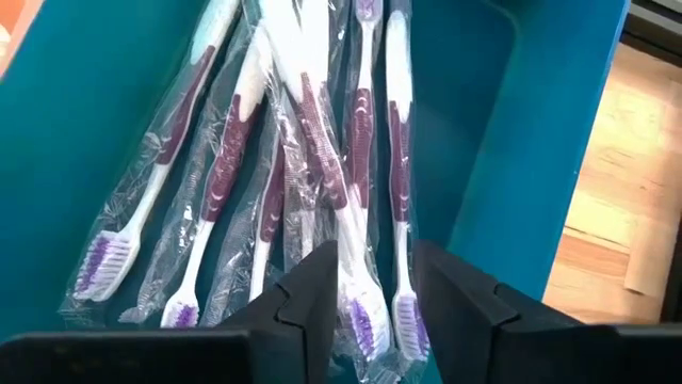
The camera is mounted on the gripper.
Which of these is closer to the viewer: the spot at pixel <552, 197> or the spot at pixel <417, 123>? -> The spot at pixel <552, 197>.
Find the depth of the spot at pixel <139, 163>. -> Approx. 0.16 meters.
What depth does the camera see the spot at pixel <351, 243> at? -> Approx. 0.15 meters.
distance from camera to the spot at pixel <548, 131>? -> Approx. 0.14 meters.
